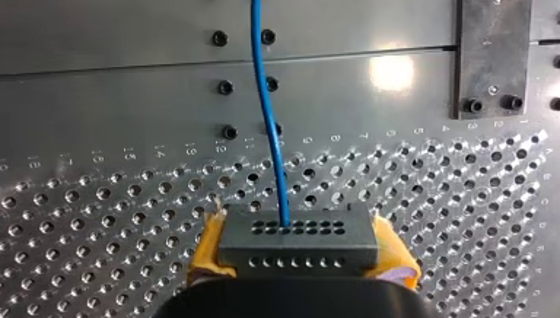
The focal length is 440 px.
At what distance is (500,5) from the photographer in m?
0.292

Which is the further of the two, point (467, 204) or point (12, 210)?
point (467, 204)

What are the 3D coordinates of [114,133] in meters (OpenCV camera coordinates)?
(-0.108, -0.017, 0.291)

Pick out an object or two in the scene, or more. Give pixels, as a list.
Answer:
- grey rectangular connector block (298, 242)

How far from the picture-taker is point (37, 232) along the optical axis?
0.985 ft

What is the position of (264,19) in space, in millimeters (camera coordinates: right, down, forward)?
(-10, -89, 284)

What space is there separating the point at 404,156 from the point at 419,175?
0.062 feet

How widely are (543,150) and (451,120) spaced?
7.9 centimetres

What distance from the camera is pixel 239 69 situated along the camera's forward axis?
0.949 ft

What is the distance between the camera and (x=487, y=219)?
0.334m

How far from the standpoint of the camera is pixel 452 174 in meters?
0.322

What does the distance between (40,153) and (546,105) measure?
0.351m

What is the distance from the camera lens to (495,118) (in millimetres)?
315

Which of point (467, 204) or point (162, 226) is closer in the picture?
point (162, 226)

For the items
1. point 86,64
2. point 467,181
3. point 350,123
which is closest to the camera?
point 86,64

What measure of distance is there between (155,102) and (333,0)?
5.23 inches

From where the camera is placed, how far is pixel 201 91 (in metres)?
0.290

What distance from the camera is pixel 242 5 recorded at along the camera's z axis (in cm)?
28.0
